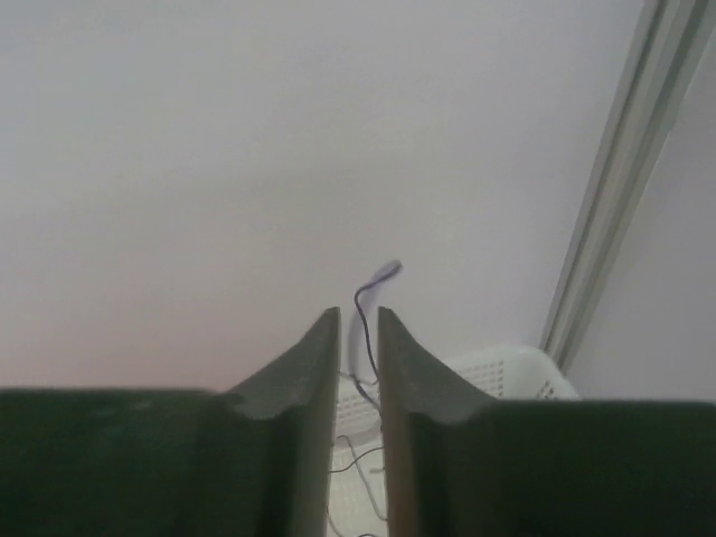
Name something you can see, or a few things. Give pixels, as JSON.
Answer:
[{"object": "dark strand", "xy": [358, 302]}]

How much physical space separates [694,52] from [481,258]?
0.739 feet

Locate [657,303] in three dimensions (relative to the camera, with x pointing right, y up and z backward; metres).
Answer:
(0.262, -0.032, -0.378)

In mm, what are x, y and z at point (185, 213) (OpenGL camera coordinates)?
(-141, 45, -354)

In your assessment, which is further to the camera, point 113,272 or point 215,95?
point 113,272

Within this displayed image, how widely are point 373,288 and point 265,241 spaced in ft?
0.40

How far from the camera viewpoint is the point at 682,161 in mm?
324

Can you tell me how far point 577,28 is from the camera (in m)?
0.30

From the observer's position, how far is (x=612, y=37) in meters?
0.31

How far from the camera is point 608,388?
480 millimetres

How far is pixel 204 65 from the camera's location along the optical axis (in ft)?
0.93

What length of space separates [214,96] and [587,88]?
0.28 m

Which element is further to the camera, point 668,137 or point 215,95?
point 668,137

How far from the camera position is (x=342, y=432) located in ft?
1.87

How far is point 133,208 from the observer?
0.34 meters

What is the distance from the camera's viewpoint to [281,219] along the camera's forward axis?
14.63 inches

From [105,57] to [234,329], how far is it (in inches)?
10.72

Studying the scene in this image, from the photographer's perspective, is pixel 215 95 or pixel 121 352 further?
pixel 121 352
